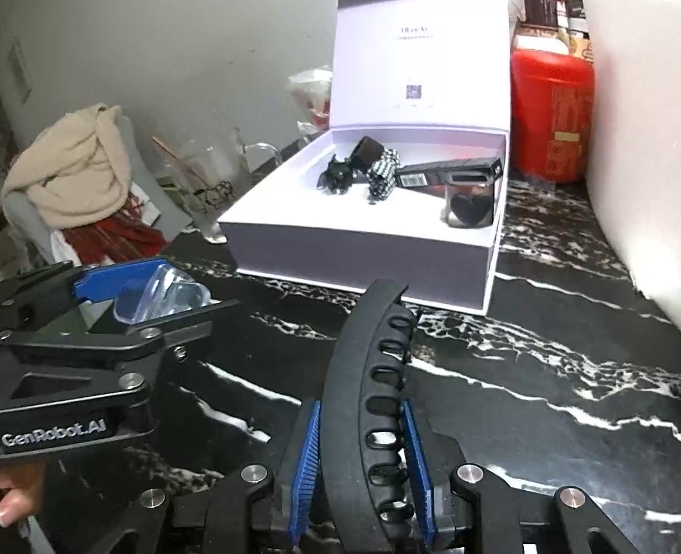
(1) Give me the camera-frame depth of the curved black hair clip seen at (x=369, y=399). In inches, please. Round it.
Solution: Approximately 4 inches
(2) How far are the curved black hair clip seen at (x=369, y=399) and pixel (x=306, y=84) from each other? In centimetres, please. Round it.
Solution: Approximately 44 centimetres
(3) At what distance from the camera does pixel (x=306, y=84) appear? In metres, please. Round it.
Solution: Approximately 0.42 metres
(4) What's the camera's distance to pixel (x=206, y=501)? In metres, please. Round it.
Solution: Approximately 0.06 metres
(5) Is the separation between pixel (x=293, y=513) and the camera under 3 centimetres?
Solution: No
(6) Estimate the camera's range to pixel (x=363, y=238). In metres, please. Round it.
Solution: Approximately 0.23 metres
